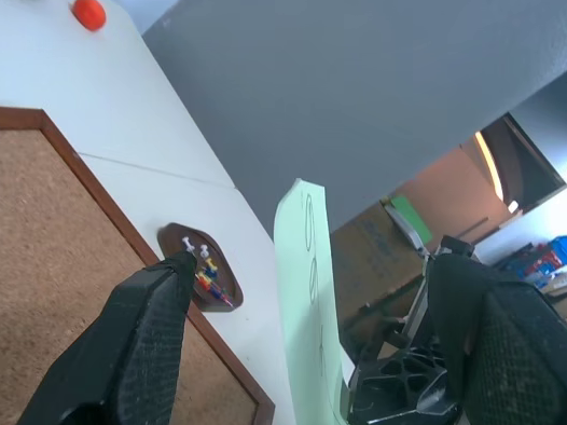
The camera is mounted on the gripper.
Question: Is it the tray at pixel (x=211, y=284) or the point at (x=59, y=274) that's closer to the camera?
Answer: That would be the point at (x=59, y=274).

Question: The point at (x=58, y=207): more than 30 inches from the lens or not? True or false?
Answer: false

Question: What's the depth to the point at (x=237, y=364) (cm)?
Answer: It's 32.9 centimetres away.

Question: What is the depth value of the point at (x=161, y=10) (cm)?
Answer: Estimated at 83.3 centimetres.

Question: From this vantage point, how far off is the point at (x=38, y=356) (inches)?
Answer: The point at (x=38, y=356) sits about 7.3 inches away.

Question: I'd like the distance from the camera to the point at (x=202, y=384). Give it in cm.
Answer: About 27.5 centimetres.

